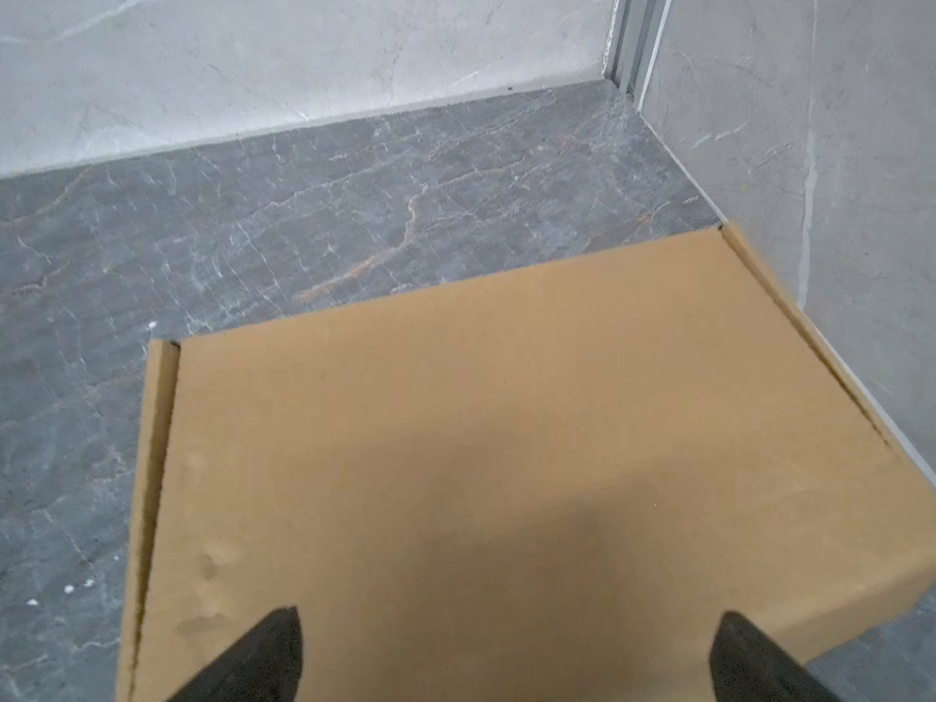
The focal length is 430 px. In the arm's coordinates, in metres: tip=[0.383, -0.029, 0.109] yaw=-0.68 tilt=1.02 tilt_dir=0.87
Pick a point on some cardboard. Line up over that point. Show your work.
Cardboard: at (515, 468)
Going straight down, the gripper lands at: (498, 642)
Offset right in the picture ≈ 0.007 m
Offset up in the picture ≈ 0.052 m
Picture right, in the arm's axes = (cos(yaw), sin(yaw)) = (cos(-0.68), sin(-0.68)) = (0.778, -0.629)
Picture up, in the arm's axes = (-sin(yaw), cos(yaw)) = (0.629, 0.778)
Move = offset right × picture right + offset up × picture up = 0.007 × (0.778, -0.629) + 0.052 × (0.629, 0.778) = (0.038, 0.036) m
Target = tip + move = (0.383, -0.029) + (0.038, 0.036) = (0.421, 0.007) m
Length of the move = √(0.038² + 0.036²) = 0.052 m
Lined up before moving (within 0.02 m)? 0.052 ≥ 0.02, so no
